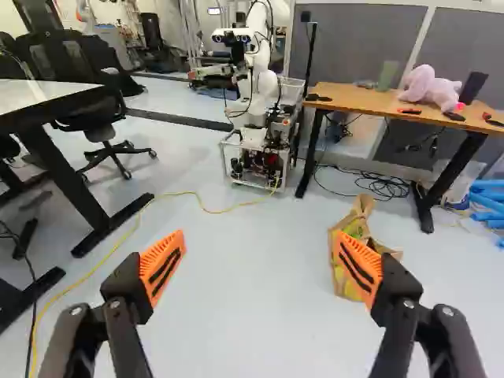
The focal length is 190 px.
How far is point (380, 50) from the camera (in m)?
1.176
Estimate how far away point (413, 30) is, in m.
1.067
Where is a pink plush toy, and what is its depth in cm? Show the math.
Pixel: (424, 87)
Opposite edges: (406, 80), (457, 94)
Size in the image = √((457 - 406)² + (94 - 80)²) = 53 px
Actual size ≈ 25.4 cm
Depth = focal length × actual size / size in the image = 190 × 25.4 / 53 = 91.1 cm
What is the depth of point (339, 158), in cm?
175.2
